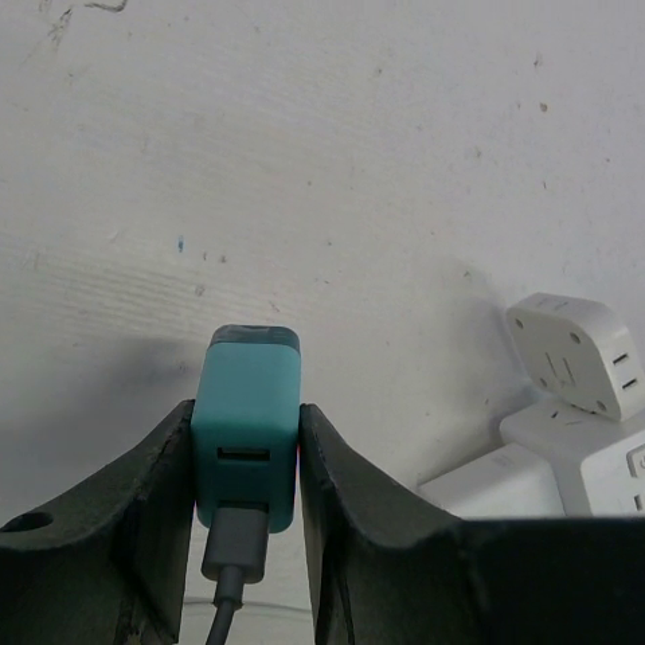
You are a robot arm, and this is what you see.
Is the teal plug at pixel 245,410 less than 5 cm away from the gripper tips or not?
yes
